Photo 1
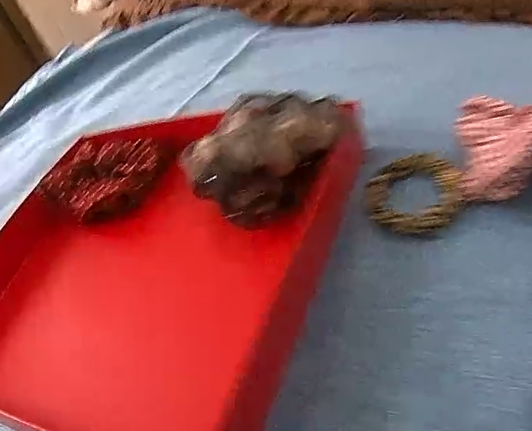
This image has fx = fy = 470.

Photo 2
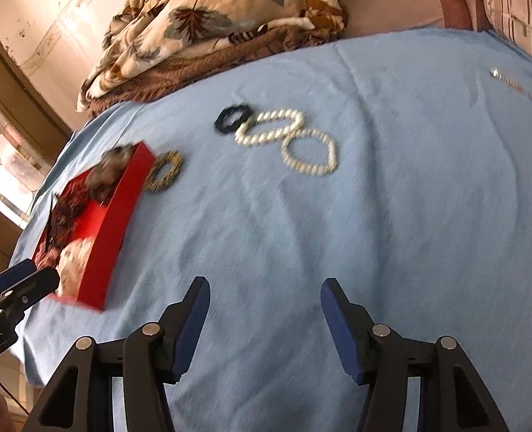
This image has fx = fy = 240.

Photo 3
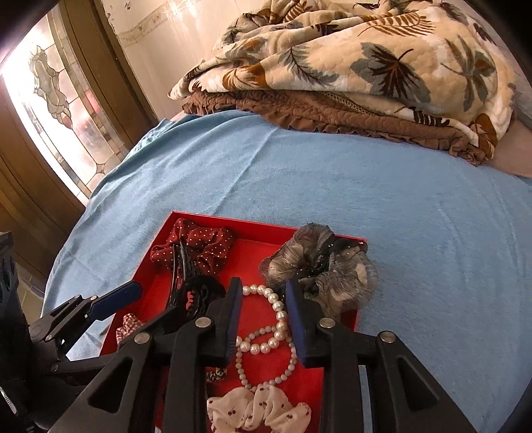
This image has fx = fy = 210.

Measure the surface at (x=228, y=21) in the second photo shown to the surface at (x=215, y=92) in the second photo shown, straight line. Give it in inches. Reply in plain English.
I'd say 6.4 inches.
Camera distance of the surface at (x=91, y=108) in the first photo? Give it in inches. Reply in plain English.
Looks like 21.4 inches.
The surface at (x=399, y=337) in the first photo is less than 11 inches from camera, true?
Yes.
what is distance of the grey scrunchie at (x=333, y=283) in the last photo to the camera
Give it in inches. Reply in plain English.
The depth is 5.2 inches.
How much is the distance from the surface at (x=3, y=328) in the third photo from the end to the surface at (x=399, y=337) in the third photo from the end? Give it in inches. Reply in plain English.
Best guess: 9.8 inches.
